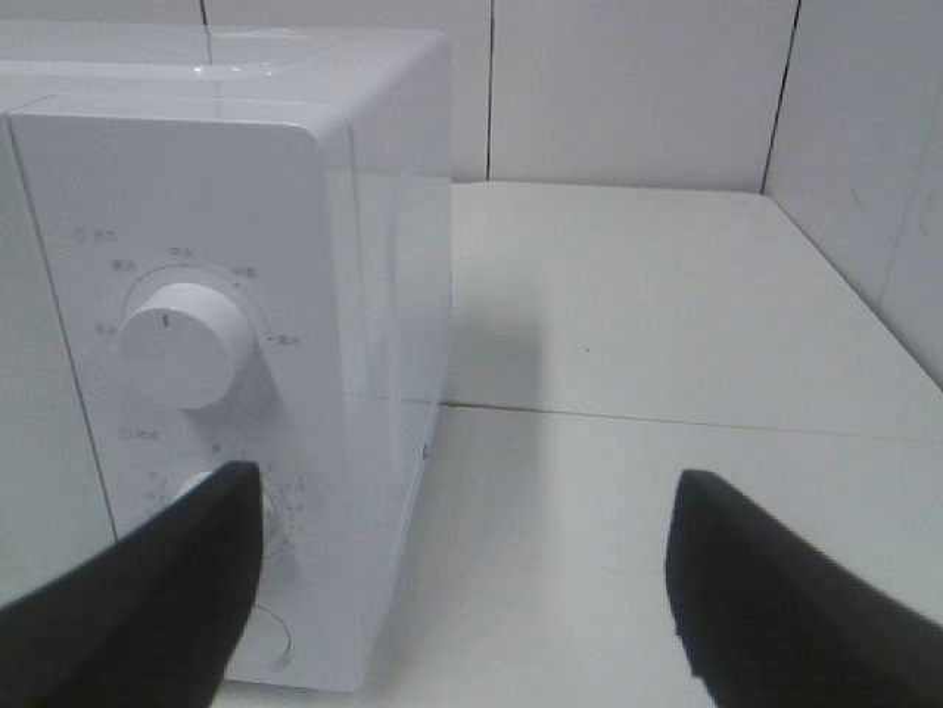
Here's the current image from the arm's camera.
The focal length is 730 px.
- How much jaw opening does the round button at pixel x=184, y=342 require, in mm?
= 40
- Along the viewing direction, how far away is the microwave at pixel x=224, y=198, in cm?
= 21.8
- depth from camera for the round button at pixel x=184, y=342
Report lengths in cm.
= 22.5
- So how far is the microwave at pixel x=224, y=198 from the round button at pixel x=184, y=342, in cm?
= 4.6
